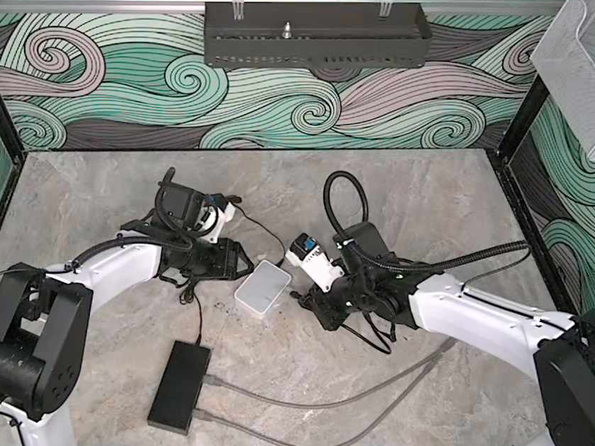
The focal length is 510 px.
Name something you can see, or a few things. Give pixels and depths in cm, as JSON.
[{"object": "grey ethernet cable", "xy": [214, 380], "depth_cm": 87.1}, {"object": "black power adapter with cable", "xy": [187, 296], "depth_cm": 98.4}]
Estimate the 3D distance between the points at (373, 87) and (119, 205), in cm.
62.9
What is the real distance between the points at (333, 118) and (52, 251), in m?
0.701
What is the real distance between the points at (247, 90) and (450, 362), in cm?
68.5
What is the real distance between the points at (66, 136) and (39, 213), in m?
0.226
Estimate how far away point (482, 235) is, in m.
1.117
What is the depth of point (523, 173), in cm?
122.5
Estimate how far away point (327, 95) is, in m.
1.186
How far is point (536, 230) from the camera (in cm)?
116.8
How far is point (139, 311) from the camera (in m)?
0.970
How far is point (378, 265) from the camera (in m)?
0.694
